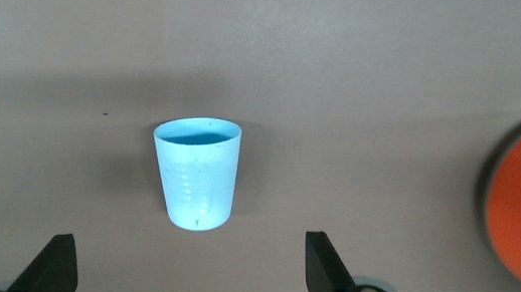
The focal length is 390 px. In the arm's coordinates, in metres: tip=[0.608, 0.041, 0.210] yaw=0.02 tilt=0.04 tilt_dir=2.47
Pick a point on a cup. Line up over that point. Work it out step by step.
Cup: pixel (198, 174)
Spot straight below the gripper: (206, 161)
Offset right in the picture ≈ -0.006 m
Offset up in the picture ≈ -0.011 m
Picture right, in the arm's axes = (cos(yaw), sin(yaw)) = (cos(0.02), sin(0.02)) = (1.000, 0.020)
Picture up, in the arm's axes = (-sin(yaw), cos(yaw)) = (-0.020, 1.000)
Move = offset right * picture right + offset up * picture up = -0.006 * (1.000, 0.020) + (-0.011) * (-0.020, 1.000) = (-0.006, -0.011) m
Target = tip + move = (0.608, 0.041) + (-0.006, -0.011) = (0.602, 0.030) m
Distance to move = sqrt((-0.006)^2 + (-0.011)^2) = 0.013 m
Already lined up (within 0.02 m)? 0.013 < 0.02, so yes
